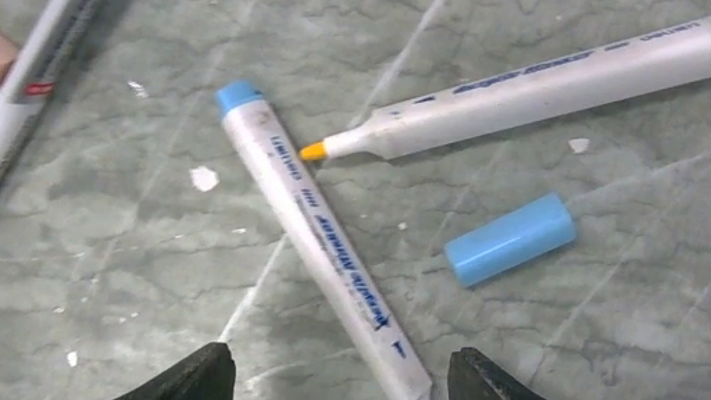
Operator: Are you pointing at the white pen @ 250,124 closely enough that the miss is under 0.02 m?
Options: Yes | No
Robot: No
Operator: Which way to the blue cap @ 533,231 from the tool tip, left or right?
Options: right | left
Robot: right
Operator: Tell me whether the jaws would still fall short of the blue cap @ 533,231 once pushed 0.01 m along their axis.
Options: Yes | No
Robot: Yes
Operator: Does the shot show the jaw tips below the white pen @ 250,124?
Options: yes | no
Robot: yes
